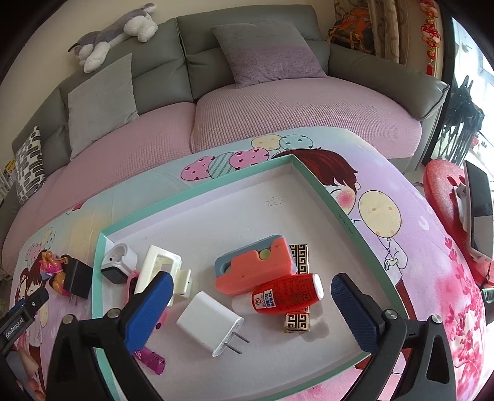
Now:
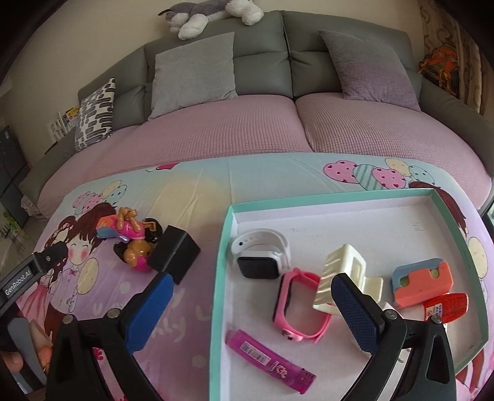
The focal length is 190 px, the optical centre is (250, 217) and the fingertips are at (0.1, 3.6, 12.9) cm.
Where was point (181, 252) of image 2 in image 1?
[78, 276]
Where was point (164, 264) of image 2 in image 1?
[69, 287]
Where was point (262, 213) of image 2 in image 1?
[125, 230]
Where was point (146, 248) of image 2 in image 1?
[63, 278]
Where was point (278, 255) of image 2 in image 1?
[119, 263]
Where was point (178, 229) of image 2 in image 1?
[74, 259]
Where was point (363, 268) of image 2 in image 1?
[176, 263]
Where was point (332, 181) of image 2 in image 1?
[185, 182]
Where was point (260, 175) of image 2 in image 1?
[132, 195]
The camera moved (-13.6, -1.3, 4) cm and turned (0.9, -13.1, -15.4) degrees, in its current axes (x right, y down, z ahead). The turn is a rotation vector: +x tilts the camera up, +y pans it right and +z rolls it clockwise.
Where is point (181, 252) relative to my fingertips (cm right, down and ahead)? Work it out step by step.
Same point in image 1: (78, 276)
Lens distortion: too large to triangulate
Estimated depth ≈ 18.2 cm
Right of the camera ≈ -7.0 cm
Down from the camera ≈ 3.5 cm
Offset = (right, down, depth) − fingertips = (-7.0, 3.5, 18.2) − (0.1, 3.6, 12.9) = (-7.1, -0.1, 5.3) cm
Between the fingers? no
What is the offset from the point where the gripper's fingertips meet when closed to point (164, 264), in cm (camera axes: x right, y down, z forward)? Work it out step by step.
Same point in image 1: (69, 287)
Lens distortion: too large to triangulate
Estimated depth ≈ 16.7 cm
Right of the camera ≈ -8.4 cm
Down from the camera ≈ 4.5 cm
Offset = (right, down, depth) − fingertips = (-8.4, 4.5, 16.7) − (0.1, 3.6, 12.9) = (-8.5, 0.9, 3.8) cm
Between the fingers? no
